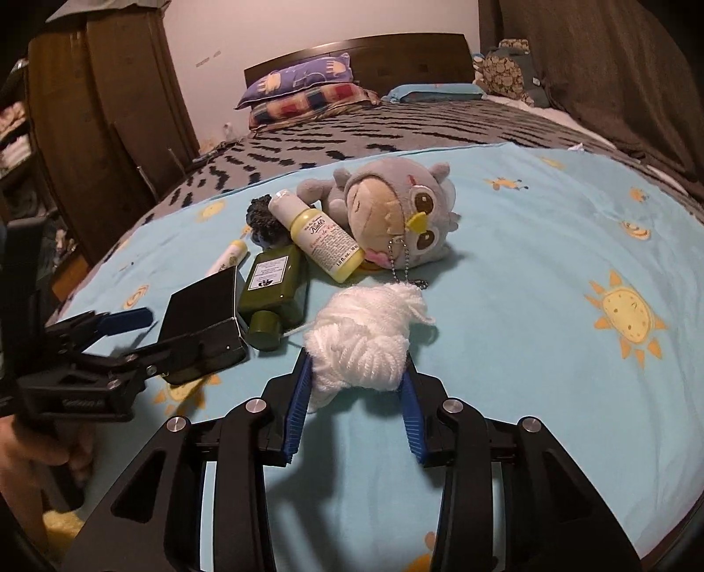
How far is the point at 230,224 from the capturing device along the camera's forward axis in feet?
1.107

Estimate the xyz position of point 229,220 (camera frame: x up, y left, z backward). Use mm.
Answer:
(98, 172, -349)

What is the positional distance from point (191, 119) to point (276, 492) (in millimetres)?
2268

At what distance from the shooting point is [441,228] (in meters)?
0.158

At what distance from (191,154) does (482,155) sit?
6.573ft

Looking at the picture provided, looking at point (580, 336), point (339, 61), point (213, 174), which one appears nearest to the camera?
point (580, 336)

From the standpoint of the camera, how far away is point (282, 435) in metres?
0.065

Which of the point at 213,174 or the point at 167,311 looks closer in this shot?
the point at 167,311

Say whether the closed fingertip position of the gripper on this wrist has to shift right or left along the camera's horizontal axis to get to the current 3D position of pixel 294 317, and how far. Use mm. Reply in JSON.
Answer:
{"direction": "left", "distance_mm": 36}

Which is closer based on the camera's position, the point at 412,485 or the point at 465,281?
the point at 412,485

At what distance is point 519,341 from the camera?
0.117 m

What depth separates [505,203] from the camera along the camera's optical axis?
0.221 meters

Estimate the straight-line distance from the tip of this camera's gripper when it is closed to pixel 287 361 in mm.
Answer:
43

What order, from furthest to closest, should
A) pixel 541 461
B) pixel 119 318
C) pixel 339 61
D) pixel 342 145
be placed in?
pixel 339 61 → pixel 342 145 → pixel 119 318 → pixel 541 461

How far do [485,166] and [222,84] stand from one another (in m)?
1.942

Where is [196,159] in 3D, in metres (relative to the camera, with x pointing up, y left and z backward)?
(0.865, 1.032, -1.441)

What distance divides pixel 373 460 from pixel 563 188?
1.106 ft

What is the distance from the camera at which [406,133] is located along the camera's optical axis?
53.6cm

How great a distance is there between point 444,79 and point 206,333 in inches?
73.66

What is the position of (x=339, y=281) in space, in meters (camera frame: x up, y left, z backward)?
(0.006, 0.009, -0.188)

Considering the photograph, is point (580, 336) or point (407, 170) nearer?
point (580, 336)

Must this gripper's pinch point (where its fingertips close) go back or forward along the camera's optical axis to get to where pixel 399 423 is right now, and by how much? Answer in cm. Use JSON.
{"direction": "back", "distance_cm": 2.4}

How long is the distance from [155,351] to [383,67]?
1.818 m

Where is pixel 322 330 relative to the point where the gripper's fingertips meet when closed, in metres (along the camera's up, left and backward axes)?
(0.020, 0.013, 0.020)

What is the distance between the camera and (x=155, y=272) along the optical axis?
29.2 centimetres

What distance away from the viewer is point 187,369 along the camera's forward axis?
0.145 meters

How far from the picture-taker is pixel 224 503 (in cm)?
3.8
